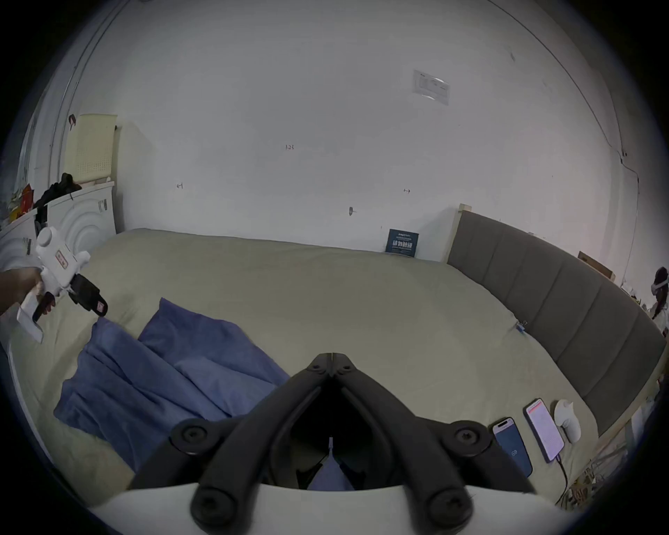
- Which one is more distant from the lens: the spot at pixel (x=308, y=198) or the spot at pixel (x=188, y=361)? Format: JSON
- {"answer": "spot at pixel (x=308, y=198)"}
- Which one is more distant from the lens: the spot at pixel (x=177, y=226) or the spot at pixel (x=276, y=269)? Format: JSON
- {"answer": "spot at pixel (x=177, y=226)"}
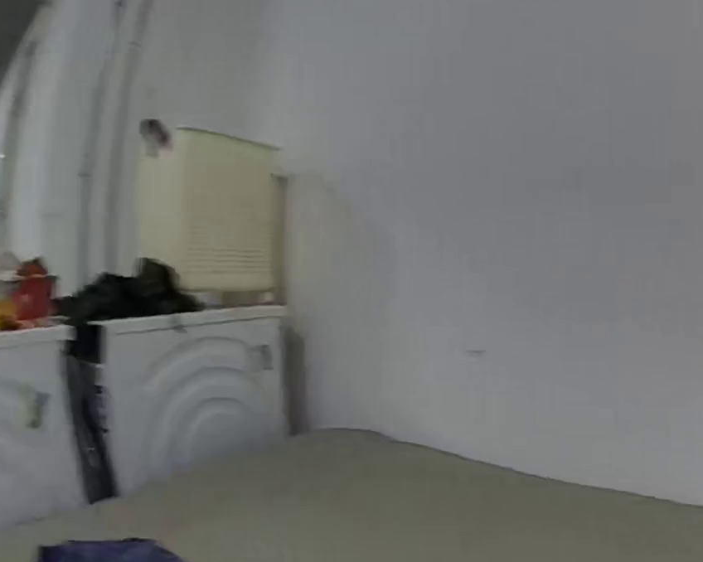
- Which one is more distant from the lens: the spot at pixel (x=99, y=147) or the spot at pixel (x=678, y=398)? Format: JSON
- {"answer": "spot at pixel (x=99, y=147)"}
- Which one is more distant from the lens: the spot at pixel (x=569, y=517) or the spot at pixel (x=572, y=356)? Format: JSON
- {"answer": "spot at pixel (x=572, y=356)"}
